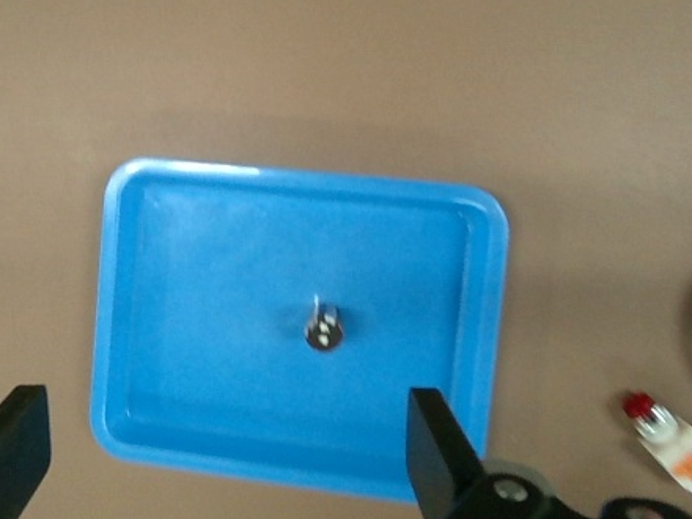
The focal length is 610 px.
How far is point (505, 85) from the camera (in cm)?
50.6
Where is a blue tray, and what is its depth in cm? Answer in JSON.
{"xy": [217, 253], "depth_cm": 53.8}
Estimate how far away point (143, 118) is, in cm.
54.1
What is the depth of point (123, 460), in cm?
55.7
